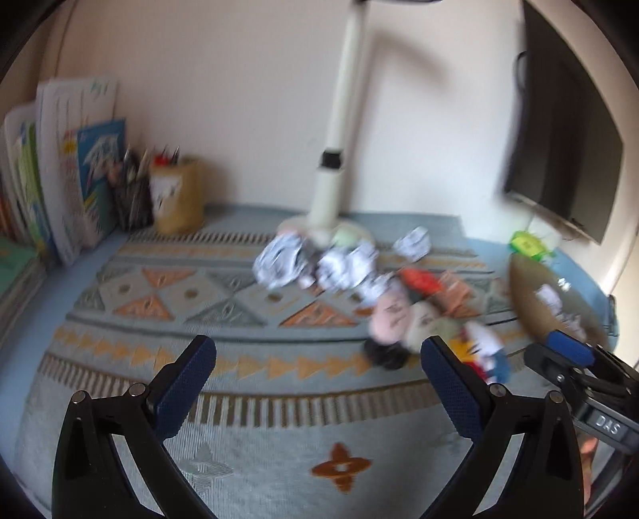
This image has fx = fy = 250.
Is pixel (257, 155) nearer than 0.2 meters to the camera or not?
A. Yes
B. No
B
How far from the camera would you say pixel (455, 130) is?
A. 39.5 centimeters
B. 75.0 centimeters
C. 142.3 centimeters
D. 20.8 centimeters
A
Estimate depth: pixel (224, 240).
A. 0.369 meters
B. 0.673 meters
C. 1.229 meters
A
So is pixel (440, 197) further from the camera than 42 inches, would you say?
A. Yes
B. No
B
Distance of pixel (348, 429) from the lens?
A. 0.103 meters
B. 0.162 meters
B
